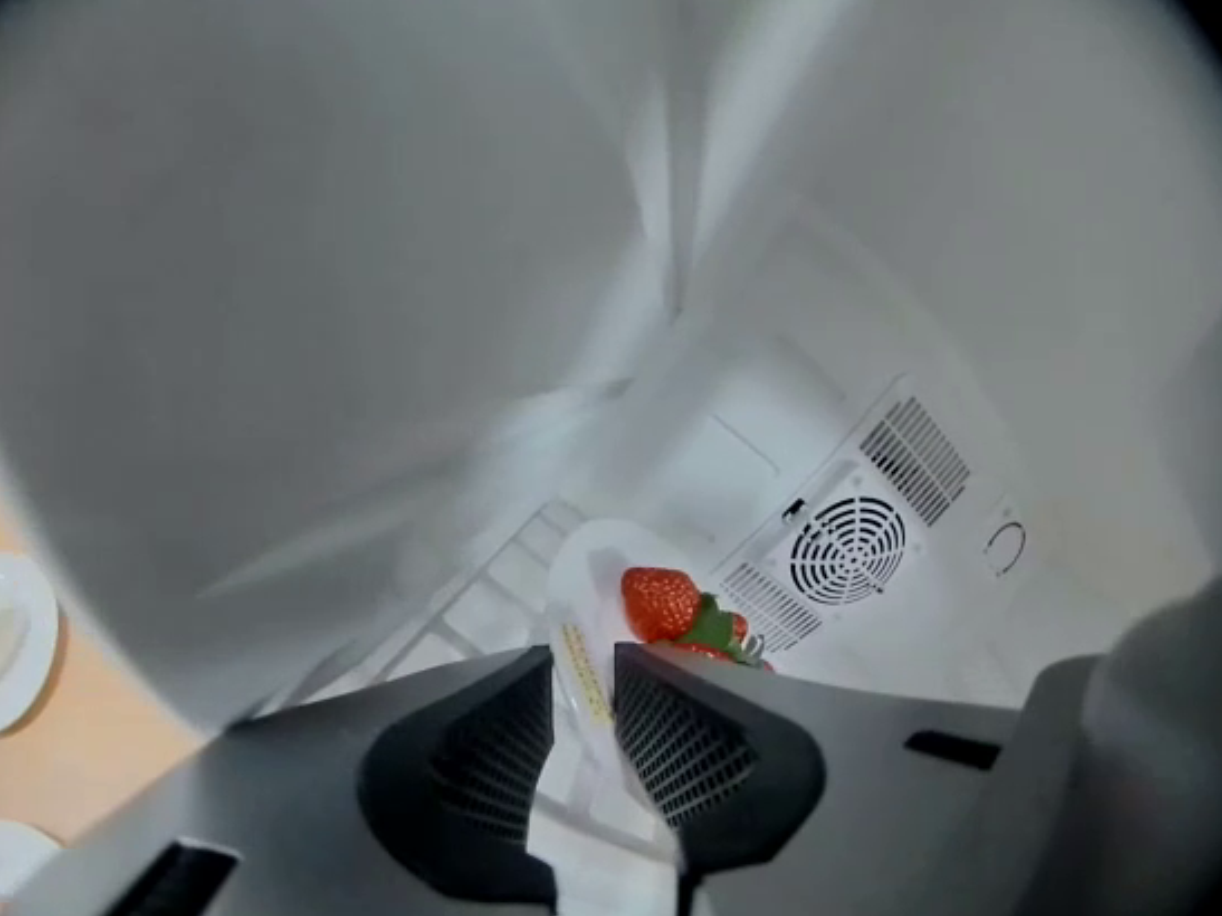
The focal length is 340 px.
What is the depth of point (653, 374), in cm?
18.2
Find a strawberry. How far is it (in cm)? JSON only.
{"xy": [662, 599], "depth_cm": 12.3}
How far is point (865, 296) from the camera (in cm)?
13.5
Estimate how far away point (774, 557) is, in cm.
19.3
